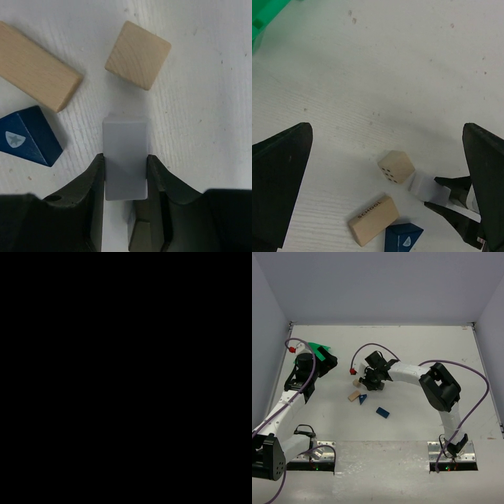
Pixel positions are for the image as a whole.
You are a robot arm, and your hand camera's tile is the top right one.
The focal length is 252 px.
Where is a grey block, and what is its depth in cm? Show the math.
Pixel: (428, 187)
Edge pixels: (424, 201), (434, 180)
Size in the image = sqrt((434 - 424)^2 + (201 - 180)^2) = 23 px
Real size: about 3.3 cm
Distance from the camera = focal length * real size / size in the image = 252 * 3.3 / 23 = 36.2 cm
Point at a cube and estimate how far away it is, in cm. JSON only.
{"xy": [396, 168], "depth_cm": 30.9}
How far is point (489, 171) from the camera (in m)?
0.109
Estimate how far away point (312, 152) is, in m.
0.286
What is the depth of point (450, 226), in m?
0.382
